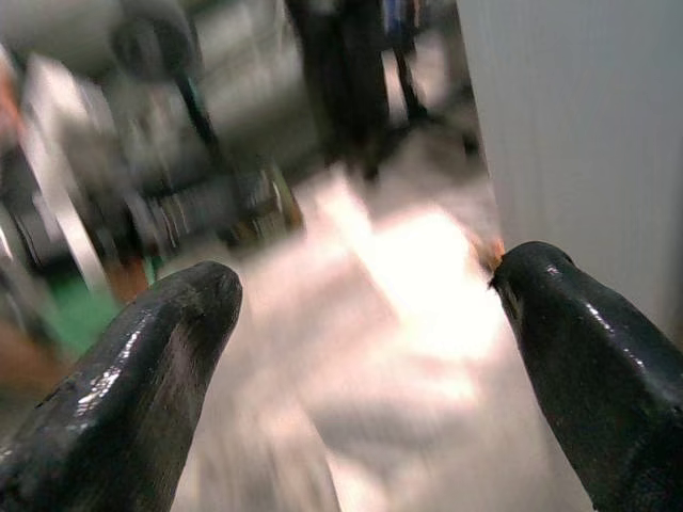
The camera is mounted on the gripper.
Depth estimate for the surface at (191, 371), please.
Approximately 7.8 cm

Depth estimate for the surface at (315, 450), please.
Approximately 86.7 cm

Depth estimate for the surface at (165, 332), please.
Approximately 6.9 cm

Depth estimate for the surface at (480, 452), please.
Approximately 78.0 cm

